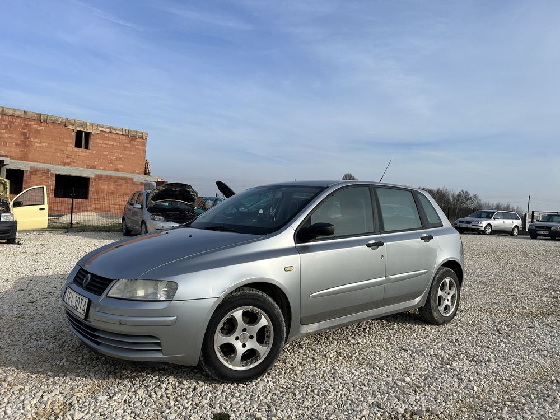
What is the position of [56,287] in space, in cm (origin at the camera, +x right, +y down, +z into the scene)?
(-337, 116, 626)

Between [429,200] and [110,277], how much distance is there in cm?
385

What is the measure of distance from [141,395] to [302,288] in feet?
4.76

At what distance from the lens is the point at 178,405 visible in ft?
9.51

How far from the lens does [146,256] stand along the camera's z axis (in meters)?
3.25

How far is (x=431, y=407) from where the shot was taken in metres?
3.00

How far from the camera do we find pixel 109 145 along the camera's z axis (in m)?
26.8

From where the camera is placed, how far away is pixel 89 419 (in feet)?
8.84

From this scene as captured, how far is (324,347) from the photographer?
407 centimetres

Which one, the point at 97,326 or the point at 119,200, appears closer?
the point at 97,326

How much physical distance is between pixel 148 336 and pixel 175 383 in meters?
0.53

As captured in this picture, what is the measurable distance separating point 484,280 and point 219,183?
575 centimetres

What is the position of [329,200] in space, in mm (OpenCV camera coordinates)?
(473, -95, 4008)

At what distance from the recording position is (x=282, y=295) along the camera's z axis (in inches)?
135

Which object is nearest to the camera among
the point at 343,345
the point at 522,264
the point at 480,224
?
the point at 343,345

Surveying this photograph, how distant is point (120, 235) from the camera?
14938mm

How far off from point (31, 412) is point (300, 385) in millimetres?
1876

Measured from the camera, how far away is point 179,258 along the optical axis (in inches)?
124

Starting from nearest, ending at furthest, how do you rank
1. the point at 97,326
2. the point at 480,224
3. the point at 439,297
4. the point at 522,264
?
the point at 97,326
the point at 439,297
the point at 522,264
the point at 480,224

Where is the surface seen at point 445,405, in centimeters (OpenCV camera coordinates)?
(122, 144, 305)

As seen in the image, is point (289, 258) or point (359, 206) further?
point (359, 206)

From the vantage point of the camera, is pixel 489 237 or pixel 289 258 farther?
pixel 489 237

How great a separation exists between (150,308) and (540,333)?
445 cm
